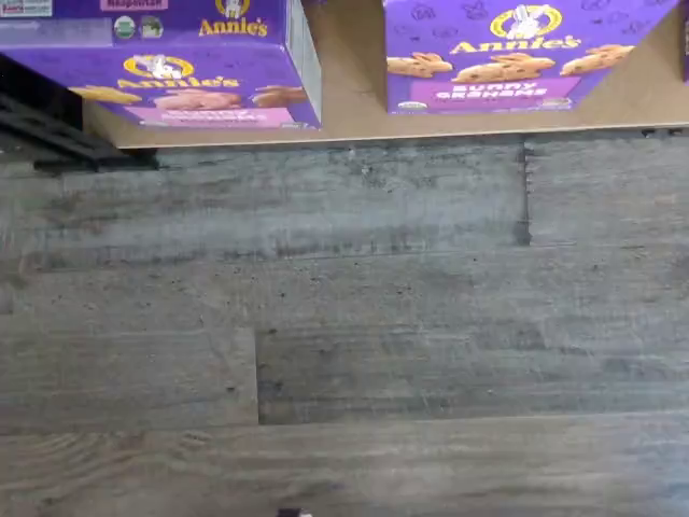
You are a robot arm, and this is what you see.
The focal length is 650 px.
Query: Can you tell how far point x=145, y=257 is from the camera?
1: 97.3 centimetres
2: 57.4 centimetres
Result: 2
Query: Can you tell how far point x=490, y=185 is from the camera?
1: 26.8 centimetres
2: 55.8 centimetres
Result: 2
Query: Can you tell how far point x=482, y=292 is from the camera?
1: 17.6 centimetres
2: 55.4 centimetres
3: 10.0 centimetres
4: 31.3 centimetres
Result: 2
